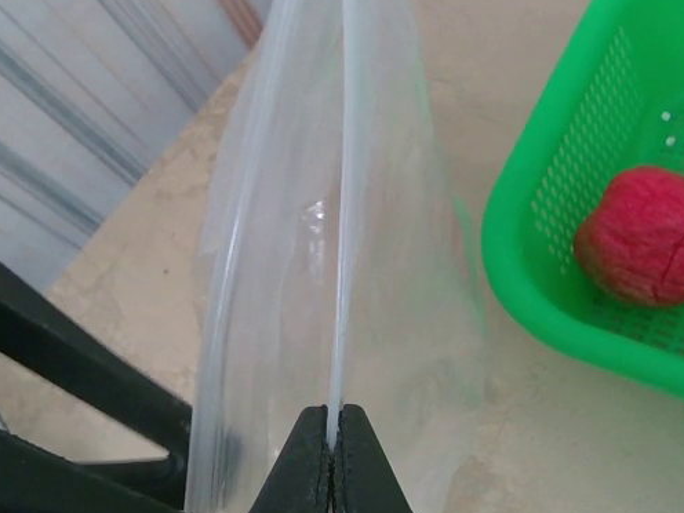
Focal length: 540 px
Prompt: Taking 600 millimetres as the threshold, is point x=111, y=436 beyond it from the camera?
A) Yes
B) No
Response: B)

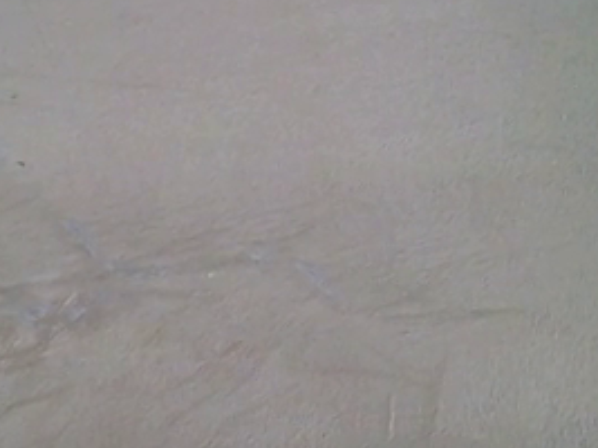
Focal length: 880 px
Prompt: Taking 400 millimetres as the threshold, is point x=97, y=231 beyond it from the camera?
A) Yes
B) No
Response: B)

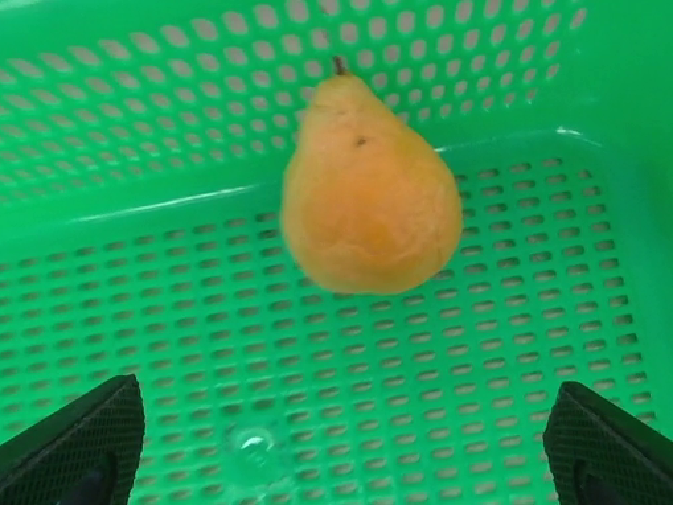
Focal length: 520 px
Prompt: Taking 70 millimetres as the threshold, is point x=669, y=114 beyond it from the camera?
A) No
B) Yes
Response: B)

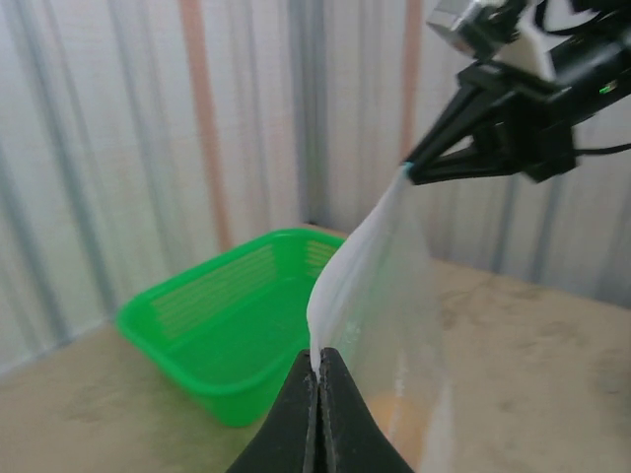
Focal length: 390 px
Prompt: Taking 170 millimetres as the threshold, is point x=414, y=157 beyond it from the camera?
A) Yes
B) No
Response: A)

